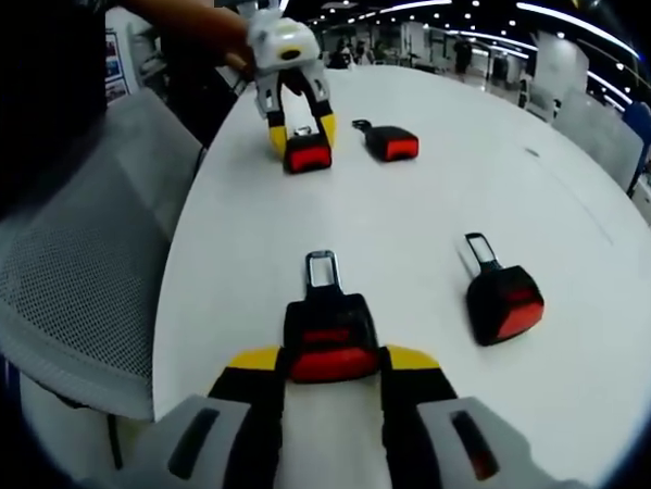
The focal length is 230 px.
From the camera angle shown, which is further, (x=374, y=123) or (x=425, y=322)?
(x=374, y=123)

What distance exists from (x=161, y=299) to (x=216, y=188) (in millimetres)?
159

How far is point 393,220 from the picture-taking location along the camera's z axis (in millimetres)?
192

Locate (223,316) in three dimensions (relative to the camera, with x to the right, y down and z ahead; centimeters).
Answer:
(-7.3, 5.1, 14.7)

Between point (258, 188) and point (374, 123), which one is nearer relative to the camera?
point (258, 188)

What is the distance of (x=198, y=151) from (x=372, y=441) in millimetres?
479

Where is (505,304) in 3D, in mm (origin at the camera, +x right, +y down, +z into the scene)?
(105, 34, 100)

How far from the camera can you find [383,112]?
0.406m

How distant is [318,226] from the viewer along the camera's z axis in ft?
0.644

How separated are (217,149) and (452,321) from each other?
0.430m

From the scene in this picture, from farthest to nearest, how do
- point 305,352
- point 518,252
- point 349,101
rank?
point 349,101
point 518,252
point 305,352

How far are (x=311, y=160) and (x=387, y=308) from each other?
0.182 meters

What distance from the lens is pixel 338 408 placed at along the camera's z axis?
0.102 m

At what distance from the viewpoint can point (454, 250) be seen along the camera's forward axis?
6.45 inches

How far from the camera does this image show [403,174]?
23.9cm

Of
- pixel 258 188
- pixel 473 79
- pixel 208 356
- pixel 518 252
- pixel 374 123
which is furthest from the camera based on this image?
pixel 473 79

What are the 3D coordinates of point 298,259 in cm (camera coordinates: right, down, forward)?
(-2.1, 1.1, 17.5)

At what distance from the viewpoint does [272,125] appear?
255mm

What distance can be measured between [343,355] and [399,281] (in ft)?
0.231

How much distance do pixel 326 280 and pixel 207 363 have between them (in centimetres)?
10.3

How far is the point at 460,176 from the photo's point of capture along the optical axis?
0.232 meters

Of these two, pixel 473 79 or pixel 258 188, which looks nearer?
pixel 258 188

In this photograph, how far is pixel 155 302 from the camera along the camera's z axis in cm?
17.9
